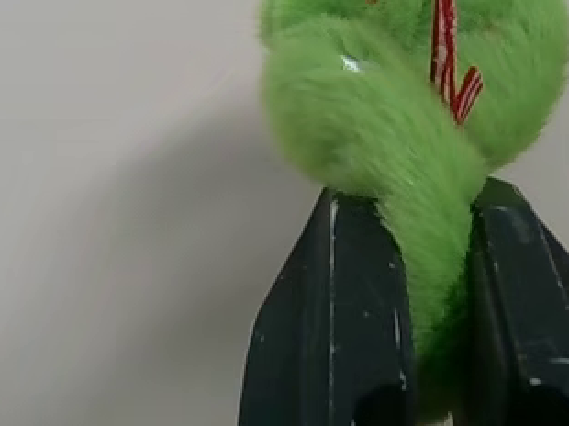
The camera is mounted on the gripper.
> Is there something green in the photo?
Yes, there is a green object in view.
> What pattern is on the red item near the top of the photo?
It has red and white stripes.
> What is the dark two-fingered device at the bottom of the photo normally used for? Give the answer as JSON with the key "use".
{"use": "gripping and holding objects"}
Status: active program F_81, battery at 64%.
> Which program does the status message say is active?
Program F_81.
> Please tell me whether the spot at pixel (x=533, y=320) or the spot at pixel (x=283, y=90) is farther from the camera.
the spot at pixel (x=283, y=90)
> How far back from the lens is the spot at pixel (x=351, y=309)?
approx. 66 millimetres
